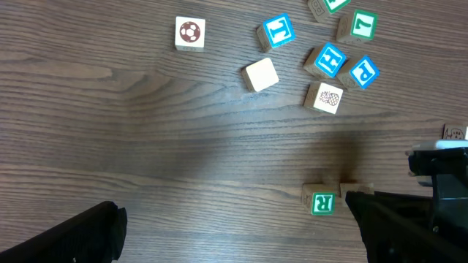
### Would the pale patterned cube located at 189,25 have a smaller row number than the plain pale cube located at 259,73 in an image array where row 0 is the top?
yes

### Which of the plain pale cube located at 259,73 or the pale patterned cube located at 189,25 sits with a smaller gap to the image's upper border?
the pale patterned cube

